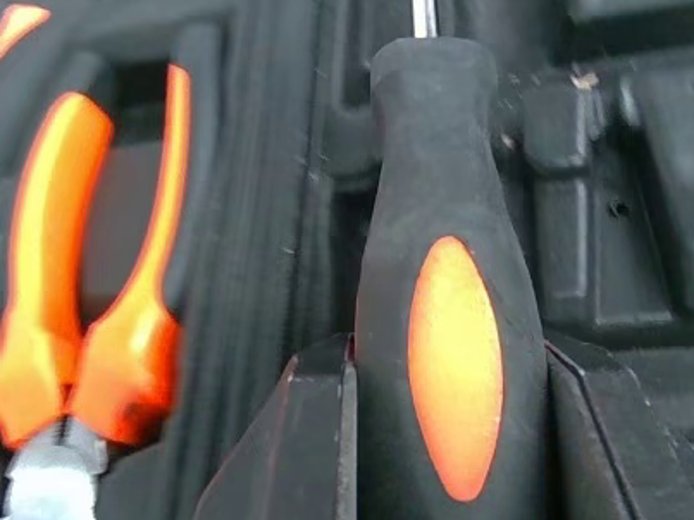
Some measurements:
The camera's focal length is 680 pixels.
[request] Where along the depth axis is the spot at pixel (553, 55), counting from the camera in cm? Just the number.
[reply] 16.5
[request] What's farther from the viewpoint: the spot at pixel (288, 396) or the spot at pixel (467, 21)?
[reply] spot at pixel (467, 21)
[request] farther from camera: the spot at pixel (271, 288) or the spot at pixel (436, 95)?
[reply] spot at pixel (271, 288)
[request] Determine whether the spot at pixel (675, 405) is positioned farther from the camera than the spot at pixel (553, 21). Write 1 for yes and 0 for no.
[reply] 0
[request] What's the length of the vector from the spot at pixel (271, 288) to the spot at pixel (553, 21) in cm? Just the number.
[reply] 9.8
